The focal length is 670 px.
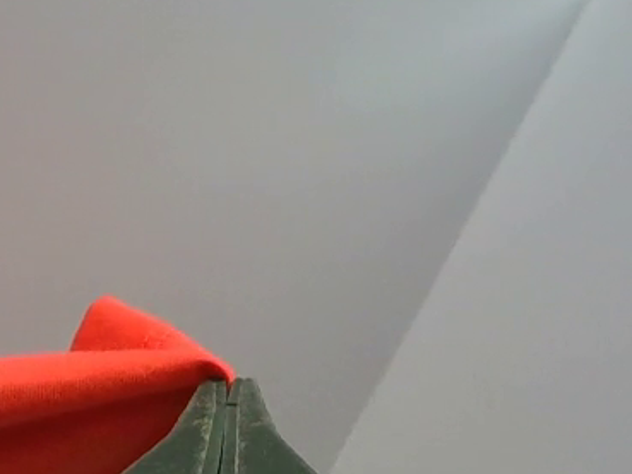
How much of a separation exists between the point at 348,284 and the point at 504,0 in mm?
352

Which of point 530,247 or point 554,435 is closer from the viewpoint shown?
point 554,435

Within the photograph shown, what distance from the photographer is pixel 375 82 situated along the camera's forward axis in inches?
27.68

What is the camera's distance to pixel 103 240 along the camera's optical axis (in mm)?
575

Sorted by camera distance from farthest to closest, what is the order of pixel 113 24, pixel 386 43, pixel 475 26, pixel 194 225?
pixel 475 26 > pixel 386 43 > pixel 194 225 > pixel 113 24

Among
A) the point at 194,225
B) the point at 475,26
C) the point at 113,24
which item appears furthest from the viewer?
the point at 475,26

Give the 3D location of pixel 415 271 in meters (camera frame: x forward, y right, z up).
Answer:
(0.774, 0.111, -0.040)

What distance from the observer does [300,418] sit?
28.53 inches

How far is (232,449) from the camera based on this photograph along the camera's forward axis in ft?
0.326

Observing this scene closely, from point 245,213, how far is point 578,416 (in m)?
0.346

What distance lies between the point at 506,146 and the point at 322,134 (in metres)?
0.252

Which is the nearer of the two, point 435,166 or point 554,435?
point 554,435

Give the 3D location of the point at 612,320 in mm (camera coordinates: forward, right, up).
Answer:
(600, 256, -74)

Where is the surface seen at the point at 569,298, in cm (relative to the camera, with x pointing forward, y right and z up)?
(64.3, 23.5, -5.9)

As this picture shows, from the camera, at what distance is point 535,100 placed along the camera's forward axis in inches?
32.12

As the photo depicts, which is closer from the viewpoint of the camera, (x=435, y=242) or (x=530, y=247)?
(x=530, y=247)

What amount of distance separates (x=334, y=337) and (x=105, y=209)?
0.289m

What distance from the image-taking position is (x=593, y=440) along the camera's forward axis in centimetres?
55.6

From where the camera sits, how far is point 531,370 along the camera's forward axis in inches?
24.92

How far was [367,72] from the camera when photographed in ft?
2.280

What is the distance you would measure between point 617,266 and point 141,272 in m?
0.428

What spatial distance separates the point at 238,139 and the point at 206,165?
1.57 inches

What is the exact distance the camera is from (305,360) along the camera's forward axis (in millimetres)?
714
